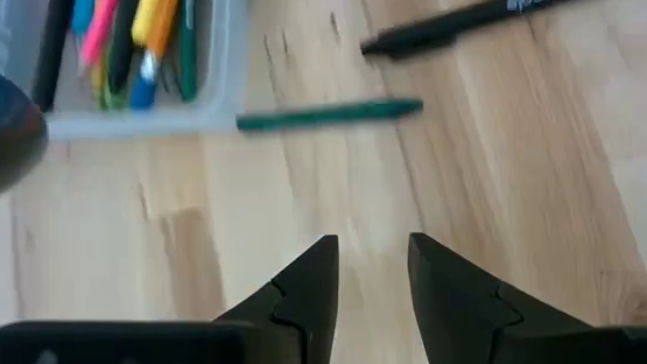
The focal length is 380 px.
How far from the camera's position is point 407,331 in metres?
0.157

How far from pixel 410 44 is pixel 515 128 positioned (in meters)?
0.059

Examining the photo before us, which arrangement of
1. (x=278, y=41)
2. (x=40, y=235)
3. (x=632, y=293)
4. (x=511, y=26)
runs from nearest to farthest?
1. (x=632, y=293)
2. (x=511, y=26)
3. (x=278, y=41)
4. (x=40, y=235)

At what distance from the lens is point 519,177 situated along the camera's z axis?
15.3 centimetres

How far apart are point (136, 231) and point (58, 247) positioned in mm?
52

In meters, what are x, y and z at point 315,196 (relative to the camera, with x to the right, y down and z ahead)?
(-0.004, 0.007, 0.177)

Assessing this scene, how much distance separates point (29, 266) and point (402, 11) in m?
0.245

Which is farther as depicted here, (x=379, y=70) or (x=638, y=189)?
(x=379, y=70)

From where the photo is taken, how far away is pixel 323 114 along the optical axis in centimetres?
18.1

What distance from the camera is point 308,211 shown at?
177 mm

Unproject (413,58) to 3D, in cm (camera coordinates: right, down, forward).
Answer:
(4.2, -5.7, 17.3)

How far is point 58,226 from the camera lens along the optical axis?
217mm

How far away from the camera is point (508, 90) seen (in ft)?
0.522

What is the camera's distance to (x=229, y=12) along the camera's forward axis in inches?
6.50

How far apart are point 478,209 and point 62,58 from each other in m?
0.233

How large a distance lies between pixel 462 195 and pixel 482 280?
0.091m

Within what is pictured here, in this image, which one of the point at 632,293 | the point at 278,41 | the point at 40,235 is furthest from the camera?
the point at 40,235

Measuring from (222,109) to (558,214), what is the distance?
149 millimetres

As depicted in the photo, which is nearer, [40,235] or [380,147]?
[380,147]

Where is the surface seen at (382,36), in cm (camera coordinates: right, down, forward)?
(2.7, -6.7, 17.3)

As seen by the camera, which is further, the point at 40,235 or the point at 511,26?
the point at 40,235

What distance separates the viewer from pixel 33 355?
36mm

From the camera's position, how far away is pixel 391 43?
17.2 centimetres
